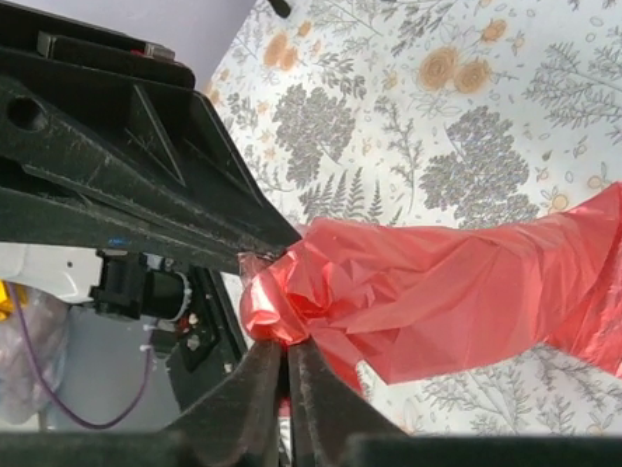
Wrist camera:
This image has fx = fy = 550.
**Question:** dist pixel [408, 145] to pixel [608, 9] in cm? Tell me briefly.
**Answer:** It's about 17.6 cm.

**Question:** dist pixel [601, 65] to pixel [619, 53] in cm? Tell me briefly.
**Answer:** It's about 1.2 cm.

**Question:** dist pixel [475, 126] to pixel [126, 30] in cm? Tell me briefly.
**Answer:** It's about 55.7 cm.

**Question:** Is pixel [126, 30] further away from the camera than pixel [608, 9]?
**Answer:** Yep

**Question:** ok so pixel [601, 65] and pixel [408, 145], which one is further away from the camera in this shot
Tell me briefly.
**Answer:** Farther: pixel [408, 145]

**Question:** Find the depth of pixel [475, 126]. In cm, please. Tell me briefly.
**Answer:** Somewhere near 44.9 cm.

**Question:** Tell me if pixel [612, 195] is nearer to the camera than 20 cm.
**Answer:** Nope

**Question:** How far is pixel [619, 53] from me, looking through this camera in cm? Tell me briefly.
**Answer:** About 37.8 cm.

